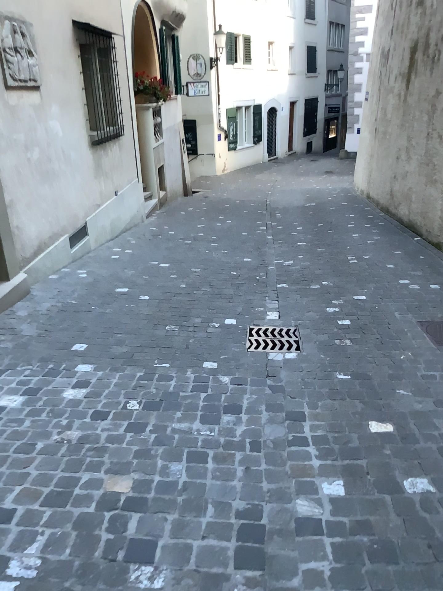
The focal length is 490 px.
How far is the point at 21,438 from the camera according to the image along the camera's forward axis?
226cm

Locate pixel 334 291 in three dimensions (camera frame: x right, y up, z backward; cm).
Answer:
(105, -2, -452)

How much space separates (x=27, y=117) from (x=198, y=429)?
3674mm

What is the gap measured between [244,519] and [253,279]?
3.31m

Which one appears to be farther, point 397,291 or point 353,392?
point 397,291

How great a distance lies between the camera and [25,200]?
15.2 ft

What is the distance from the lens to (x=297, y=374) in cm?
294

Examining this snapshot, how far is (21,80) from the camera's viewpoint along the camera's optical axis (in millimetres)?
4539

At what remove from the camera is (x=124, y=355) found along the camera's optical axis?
3.21m

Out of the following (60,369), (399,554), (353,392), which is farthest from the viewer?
(60,369)

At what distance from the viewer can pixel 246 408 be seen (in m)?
2.54

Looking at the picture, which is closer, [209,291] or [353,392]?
[353,392]

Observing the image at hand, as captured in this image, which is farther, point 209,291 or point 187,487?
point 209,291

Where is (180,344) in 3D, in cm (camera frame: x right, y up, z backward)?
(-28, -38, -341)

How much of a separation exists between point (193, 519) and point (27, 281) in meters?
3.70

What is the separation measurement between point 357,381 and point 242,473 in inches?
42.1

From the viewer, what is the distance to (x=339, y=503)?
183 centimetres

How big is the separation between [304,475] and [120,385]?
1.22 metres

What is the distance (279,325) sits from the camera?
12.3 feet

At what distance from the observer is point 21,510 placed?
180 cm

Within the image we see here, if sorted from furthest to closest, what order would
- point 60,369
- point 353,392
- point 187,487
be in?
point 60,369 → point 353,392 → point 187,487

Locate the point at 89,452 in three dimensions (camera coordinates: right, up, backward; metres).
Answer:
(-0.57, -0.71, -2.15)

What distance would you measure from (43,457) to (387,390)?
176 cm
